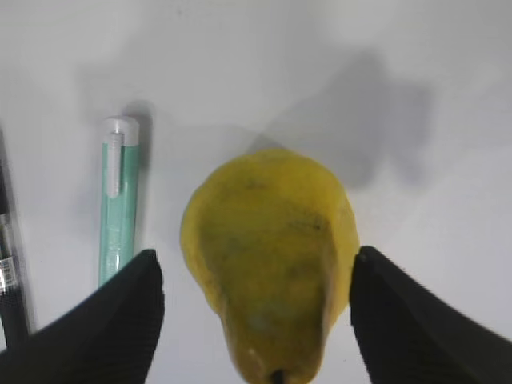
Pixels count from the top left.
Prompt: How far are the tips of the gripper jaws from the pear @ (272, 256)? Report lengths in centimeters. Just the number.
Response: 1.1

